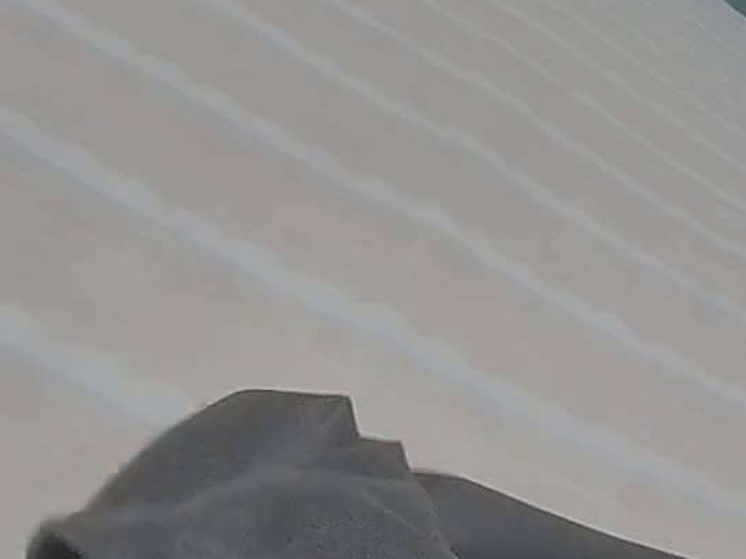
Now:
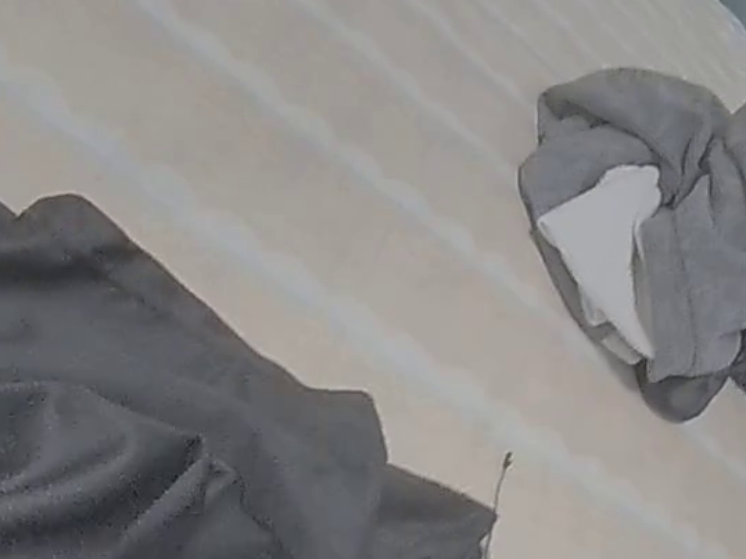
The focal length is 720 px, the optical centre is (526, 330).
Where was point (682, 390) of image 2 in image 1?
out of view
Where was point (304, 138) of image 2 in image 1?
out of view
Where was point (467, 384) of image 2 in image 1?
out of view
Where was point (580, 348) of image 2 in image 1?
out of view
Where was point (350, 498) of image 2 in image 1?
out of view
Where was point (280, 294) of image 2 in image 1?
out of view
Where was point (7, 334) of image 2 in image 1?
out of view
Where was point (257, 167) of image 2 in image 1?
out of view
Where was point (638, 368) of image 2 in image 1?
out of view
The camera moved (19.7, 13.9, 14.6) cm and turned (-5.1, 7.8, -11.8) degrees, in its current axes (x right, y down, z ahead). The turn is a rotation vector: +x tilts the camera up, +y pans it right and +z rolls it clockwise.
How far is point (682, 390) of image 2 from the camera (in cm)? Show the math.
In image 1: out of view, so can't triangulate
Depth by eye ≈ 40.7 cm
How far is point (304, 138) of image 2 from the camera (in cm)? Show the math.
In image 1: out of view, so can't triangulate
Depth by eye ≈ 30.0 cm
